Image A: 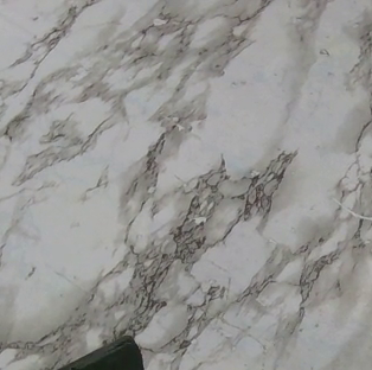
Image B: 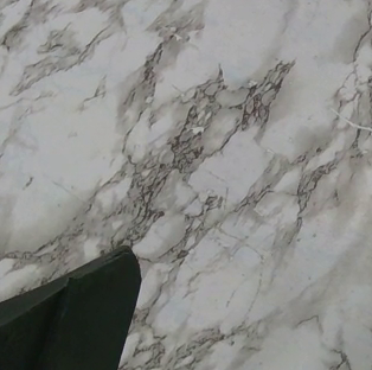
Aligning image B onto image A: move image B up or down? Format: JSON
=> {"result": "down"}
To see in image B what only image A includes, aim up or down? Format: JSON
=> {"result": "up"}
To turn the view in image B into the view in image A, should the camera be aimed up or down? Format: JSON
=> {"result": "up"}
